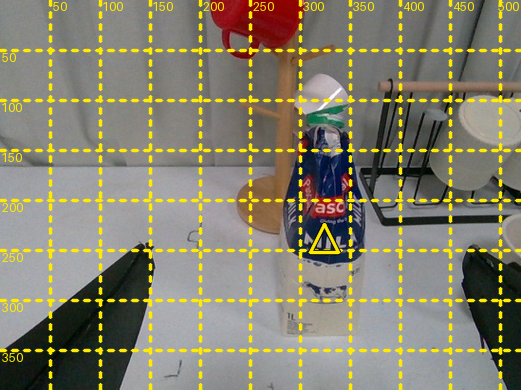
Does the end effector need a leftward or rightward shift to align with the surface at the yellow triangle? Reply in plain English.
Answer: Right, that's it.
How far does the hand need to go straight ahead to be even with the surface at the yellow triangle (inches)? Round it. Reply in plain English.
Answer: 6 inches.
